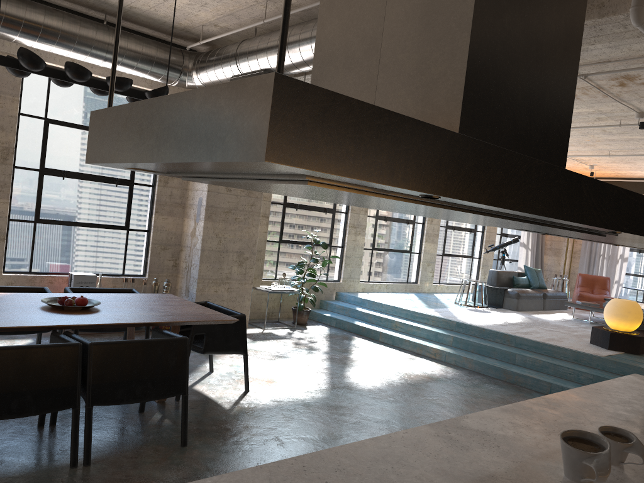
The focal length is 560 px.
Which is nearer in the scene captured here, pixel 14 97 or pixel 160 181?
pixel 14 97

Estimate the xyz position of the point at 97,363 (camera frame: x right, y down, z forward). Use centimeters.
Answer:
(-141, 77, 351)

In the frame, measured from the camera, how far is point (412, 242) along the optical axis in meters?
11.5

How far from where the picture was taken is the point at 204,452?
12.5 feet

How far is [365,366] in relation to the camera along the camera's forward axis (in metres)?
6.71

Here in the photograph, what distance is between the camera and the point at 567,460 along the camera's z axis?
1.71 meters

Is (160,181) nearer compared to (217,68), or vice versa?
(217,68)

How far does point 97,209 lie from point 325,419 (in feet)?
14.2

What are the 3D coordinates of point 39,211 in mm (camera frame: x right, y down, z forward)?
(-3430, -363, 6782)

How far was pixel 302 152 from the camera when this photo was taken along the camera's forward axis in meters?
0.60

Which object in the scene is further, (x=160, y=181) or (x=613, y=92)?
(x=160, y=181)

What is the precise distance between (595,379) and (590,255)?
903cm

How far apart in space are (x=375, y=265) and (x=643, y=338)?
4.88m

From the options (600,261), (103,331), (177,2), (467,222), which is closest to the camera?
(467,222)

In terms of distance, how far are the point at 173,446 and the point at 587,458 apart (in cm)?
293

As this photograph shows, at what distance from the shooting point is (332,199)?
1.04 metres

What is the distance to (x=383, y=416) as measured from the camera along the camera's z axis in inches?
196

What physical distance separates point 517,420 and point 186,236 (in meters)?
6.31

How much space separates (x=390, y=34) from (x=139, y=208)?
279 inches

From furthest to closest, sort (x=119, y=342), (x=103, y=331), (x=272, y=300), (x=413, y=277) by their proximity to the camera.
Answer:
(x=413, y=277), (x=272, y=300), (x=103, y=331), (x=119, y=342)

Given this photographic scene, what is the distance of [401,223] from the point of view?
36.8 feet

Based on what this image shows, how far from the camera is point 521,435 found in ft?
6.79

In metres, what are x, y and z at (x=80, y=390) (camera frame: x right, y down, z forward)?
(-1.53, 0.95, 3.54)
